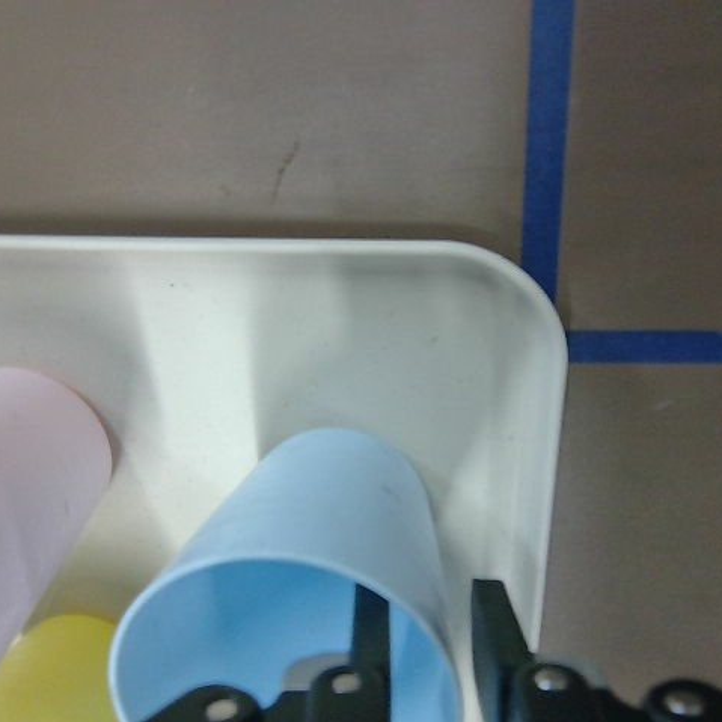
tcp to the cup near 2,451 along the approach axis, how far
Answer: 2.4 cm
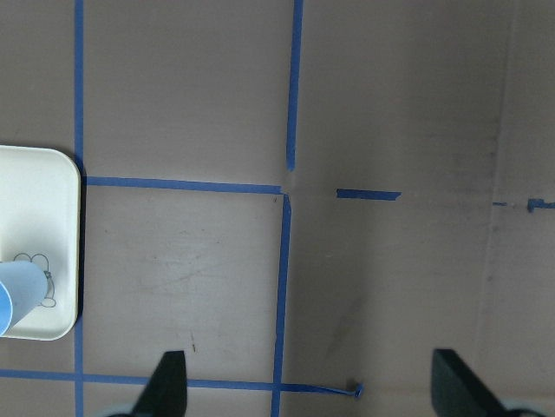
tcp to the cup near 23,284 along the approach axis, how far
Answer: 25.5 cm
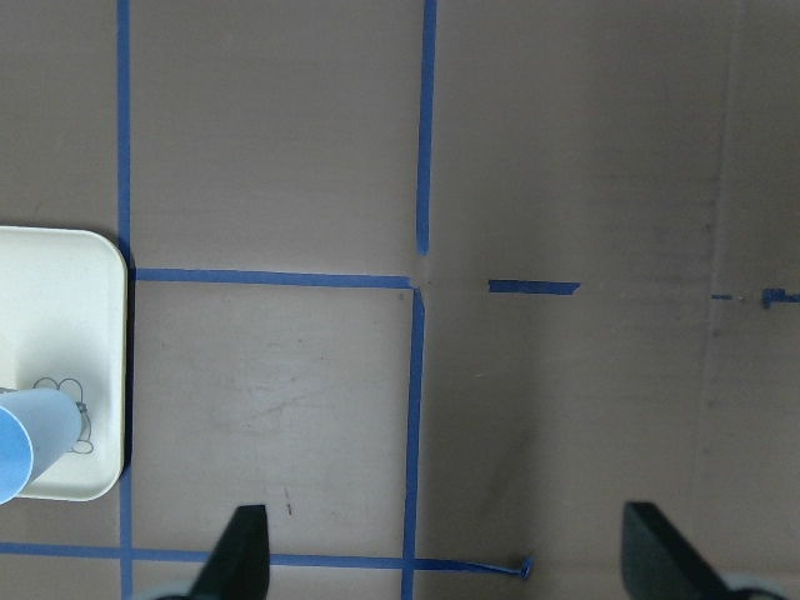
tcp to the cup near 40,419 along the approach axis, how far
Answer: 25.6 cm
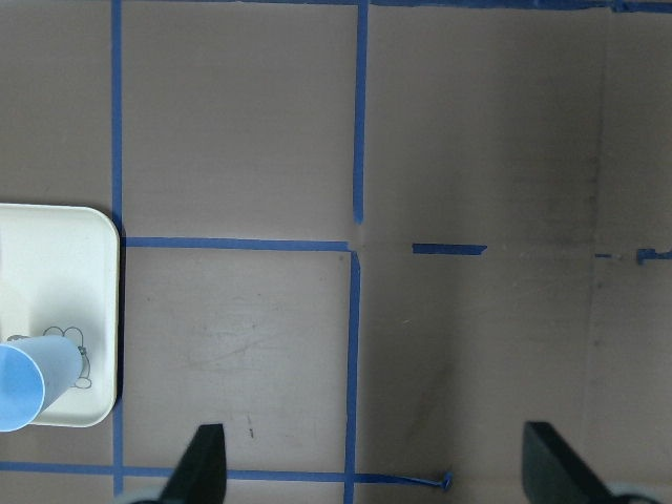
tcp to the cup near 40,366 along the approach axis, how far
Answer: 24.9 cm
